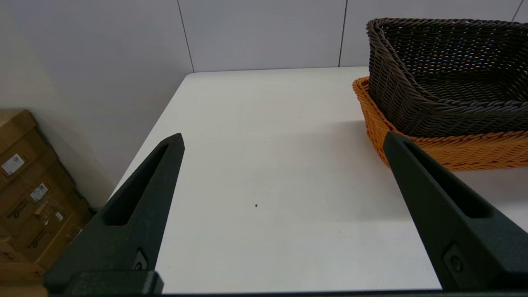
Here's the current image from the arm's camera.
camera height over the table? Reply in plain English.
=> The camera is at 29.2 cm.
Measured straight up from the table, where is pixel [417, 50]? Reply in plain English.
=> Its height is 11.9 cm.
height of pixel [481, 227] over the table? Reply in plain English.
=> It's 23.0 cm up.
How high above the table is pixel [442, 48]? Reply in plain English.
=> Its height is 11.9 cm.
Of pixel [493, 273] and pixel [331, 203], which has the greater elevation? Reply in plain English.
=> Pixel [493, 273] is higher.
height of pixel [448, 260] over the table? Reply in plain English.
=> Its height is 21.5 cm.
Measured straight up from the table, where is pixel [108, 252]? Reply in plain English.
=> It's 23.3 cm up.
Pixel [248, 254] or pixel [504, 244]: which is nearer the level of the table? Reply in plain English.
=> Pixel [248, 254] is lower.
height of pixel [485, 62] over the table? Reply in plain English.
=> Its height is 8.8 cm.
